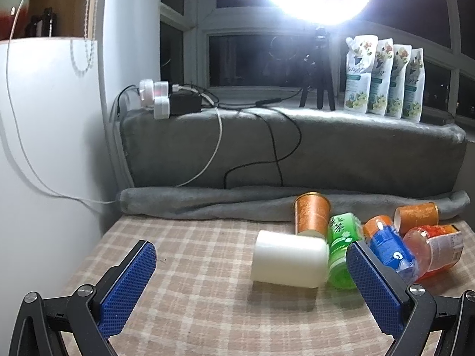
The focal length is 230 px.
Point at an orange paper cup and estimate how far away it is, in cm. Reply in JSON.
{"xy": [312, 206], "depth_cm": 38.0}
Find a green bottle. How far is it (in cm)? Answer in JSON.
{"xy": [344, 230], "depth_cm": 32.5}
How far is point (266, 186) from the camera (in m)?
0.461
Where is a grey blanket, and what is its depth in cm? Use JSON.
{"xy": [248, 203], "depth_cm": 44.3}
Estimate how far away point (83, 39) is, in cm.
30.9
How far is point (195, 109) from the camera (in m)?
0.435
